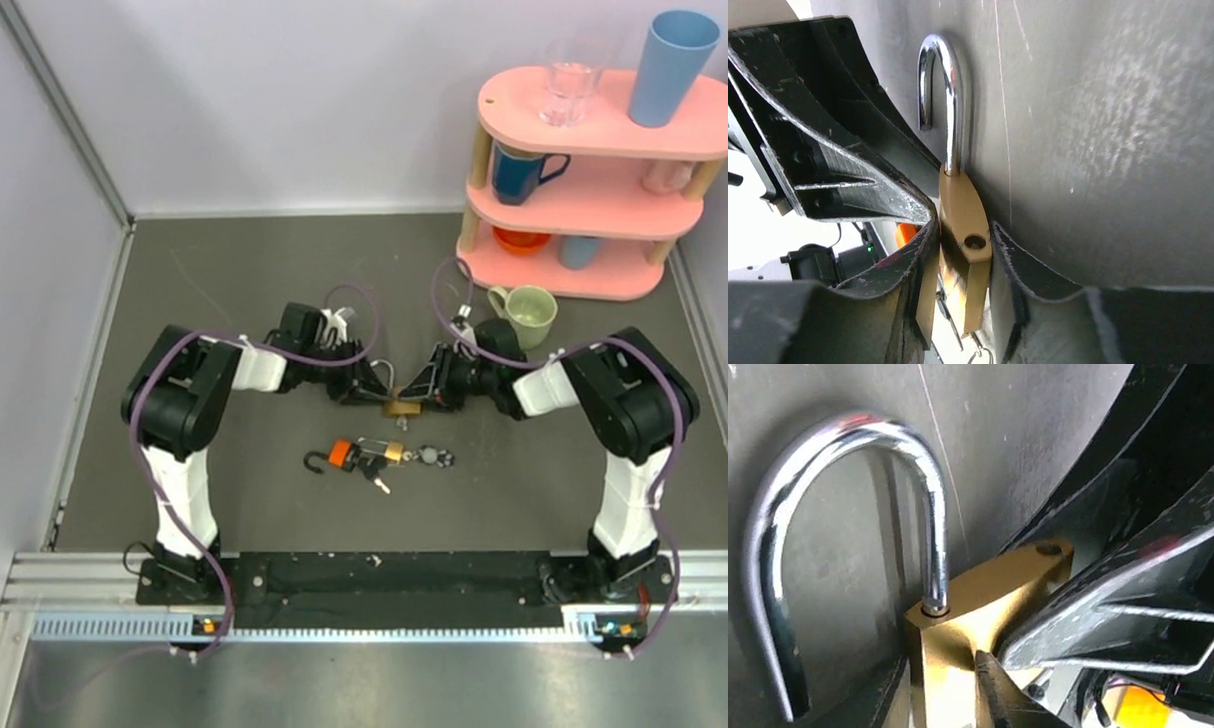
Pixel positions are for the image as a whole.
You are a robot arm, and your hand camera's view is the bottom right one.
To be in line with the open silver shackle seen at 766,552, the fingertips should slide 1.3 inches to the left.
